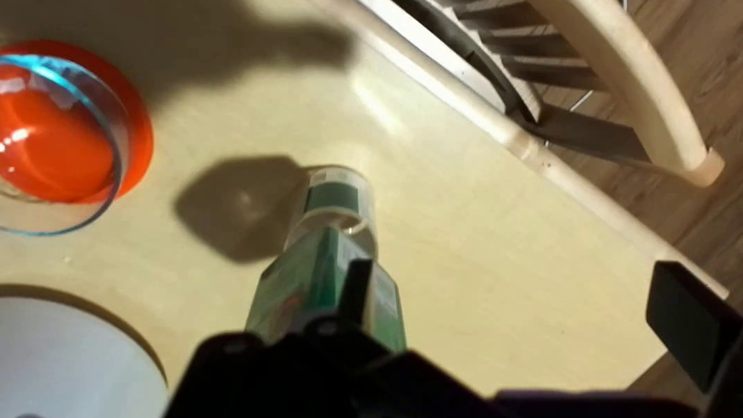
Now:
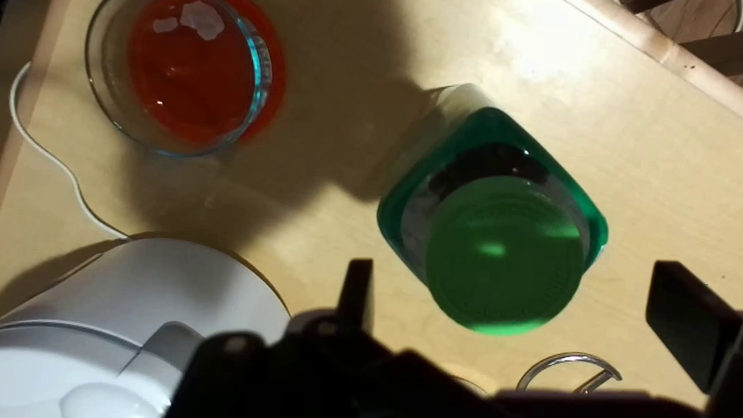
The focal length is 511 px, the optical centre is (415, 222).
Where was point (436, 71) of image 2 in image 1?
[314, 150]
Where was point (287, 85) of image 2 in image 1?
[156, 151]
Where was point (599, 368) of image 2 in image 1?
hidden
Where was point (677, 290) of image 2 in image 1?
on the gripper
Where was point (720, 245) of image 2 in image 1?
[561, 308]
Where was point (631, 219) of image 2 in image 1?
[488, 285]
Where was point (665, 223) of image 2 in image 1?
[517, 290]
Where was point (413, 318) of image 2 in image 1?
hidden
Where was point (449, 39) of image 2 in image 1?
[327, 122]
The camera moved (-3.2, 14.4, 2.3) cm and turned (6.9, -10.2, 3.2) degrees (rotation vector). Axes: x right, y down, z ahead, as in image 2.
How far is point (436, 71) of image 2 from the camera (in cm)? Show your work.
In image 1: (314, 150)
Lens distortion: small
Corrected for the turn = (314, 150) rotated by (-6.9, 10.2, -3.2) degrees = (405, 216)
Disparity in y = 216 - 71 = 145 px
Pixels from centre = 216 - 222 = -6 px
Depth = (focal length · move down - pixels from centre · move ahead) / disparity = (511 · 14.4 - (-6) · 2.3) / 145 = (7358.4 - (-13.8)) / 145 = 7372.2 / 145 = 50.8 cm
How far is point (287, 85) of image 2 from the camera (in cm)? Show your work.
In image 1: (156, 151)
Lens distortion: small
Corrected for the turn = (156, 151) rotated by (-6.9, 10.2, -3.2) degrees = (262, 227)
Disparity in y = 227 - 85 = 142 px
Pixels from centre = 227 - 222 = 5 px
Depth = (focal length · move down - pixels from centre · move ahead) / disparity = (511 · 14.4 - 5 · 2.3) / 142 = (7358.4 - 11.5) / 142 = 7346.9 / 142 = 51.7 cm
